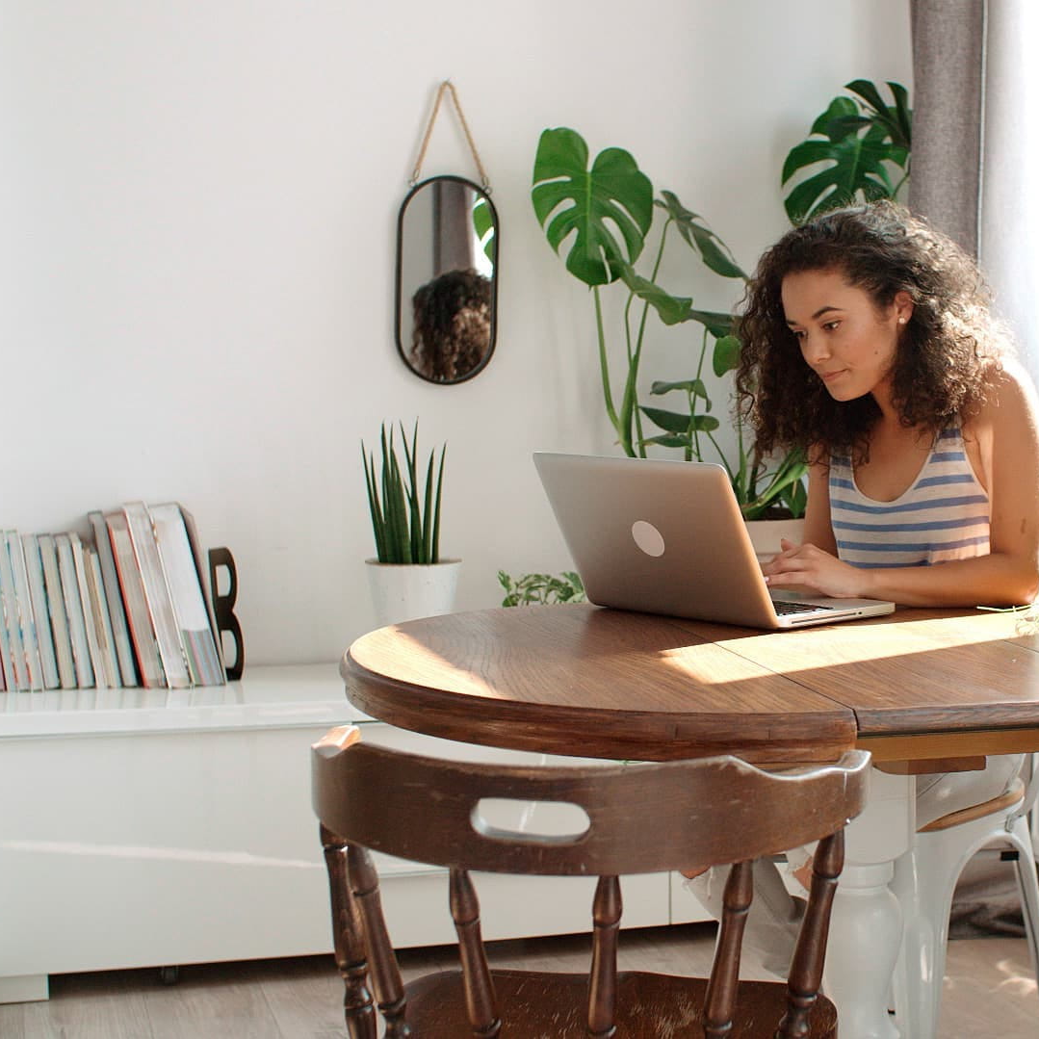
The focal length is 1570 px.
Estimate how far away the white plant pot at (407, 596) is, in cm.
305.7
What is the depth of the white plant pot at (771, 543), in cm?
323.2
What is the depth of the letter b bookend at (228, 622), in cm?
310.5
